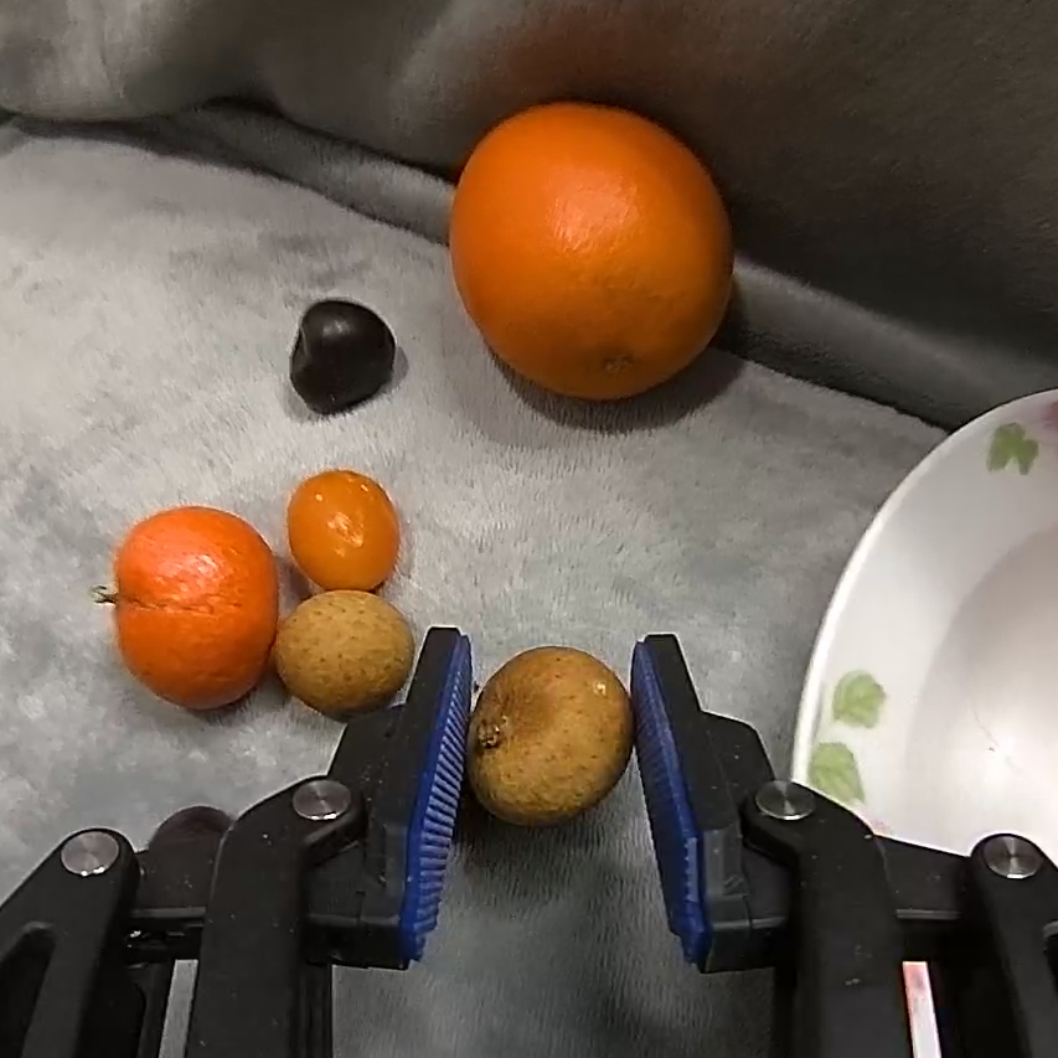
**In this image, is the large orange at (587, 241) narrower than 3.7 cm? (Y/N)**
N

**what is distance of the large orange at (587, 241) to the camera
In centimeters, please.**
14.7

**Straight-line distance, the large orange at (587, 241) to the white floral plate at (1015, 617) in centimeters?**
11.8

